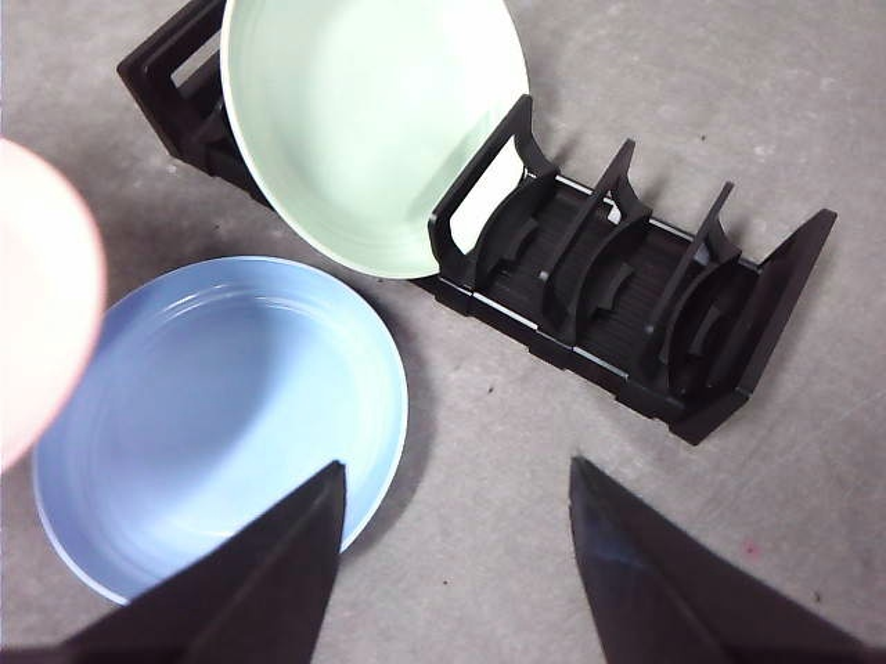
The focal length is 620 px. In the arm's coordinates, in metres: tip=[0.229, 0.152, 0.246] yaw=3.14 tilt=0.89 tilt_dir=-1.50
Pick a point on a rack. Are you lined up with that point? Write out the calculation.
Rack: at (638, 305)
Where the gripper would land if it went straight down: (489, 606)
Error right in the image ≈ 0.095 m
Error up in the image ≈ 0.167 m
Image right, in the arm's axes = (cos(yaw), sin(yaw)) = (cos(3.14), sin(3.14)) = (-1.000, 0.002)
Image up, in the arm's axes = (-sin(yaw), cos(yaw)) = (-0.002, -1.000)
Move = error right × image right + error up × image up = 0.095 × (-1.000, 0.002) + 0.167 × (-0.002, -1.000) = (-0.095, -0.167) m
Target = tip + move = (0.229, 0.152) + (-0.095, -0.167) = (0.134, -0.015) m
Length of the move = √((-0.095)² + (-0.167)²) = 0.192 m
Lined up (within 0.02 m)? 0.192 ≥ 0.02, so no
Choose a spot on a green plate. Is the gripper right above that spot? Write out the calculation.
Green plate: at (360, 123)
Where the gripper would land if it went straight down: (489, 606)
Error right in the image ≈ -0.067 m
Error up in the image ≈ 0.245 m
Image right, in the arm's axes = (cos(yaw), sin(yaw)) = (cos(3.14), sin(3.14)) = (-1.000, 0.002)
Image up, in the arm's axes = (-sin(yaw), cos(yaw)) = (-0.002, -1.000)
Move = error right × image right + error up × image up = -0.067 × (-1.000, 0.002) + 0.245 × (-0.002, -1.000) = (0.067, -0.245) m
Target = tip + move = (0.229, 0.152) + (0.067, -0.245) = (0.296, -0.093) m
Length of the move = √(0.067² + (-0.245)²) = 0.254 m
Lined up (within 0.02 m)? 0.254 ≥ 0.02, so no
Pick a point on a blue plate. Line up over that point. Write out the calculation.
Blue plate: at (209, 417)
Where the gripper would land if it went straight down: (489, 606)
Error right in the image ≈ -0.158 m
Error up in the image ≈ 0.098 m
Image right, in the arm's axes = (cos(yaw), sin(yaw)) = (cos(3.14), sin(3.14)) = (-1.000, 0.002)
Image up, in the arm's axes = (-sin(yaw), cos(yaw)) = (-0.002, -1.000)
Move = error right × image right + error up × image up = -0.158 × (-1.000, 0.002) + 0.098 × (-0.002, -1.000) = (0.158, -0.098) m
Target = tip + move = (0.229, 0.152) + (0.158, -0.098) = (0.387, 0.054) m
Length of the move = √(0.158² + (-0.098)²) = 0.186 m
Lined up before the move (within 0.02 m)? 0.186 ≥ 0.02, so no
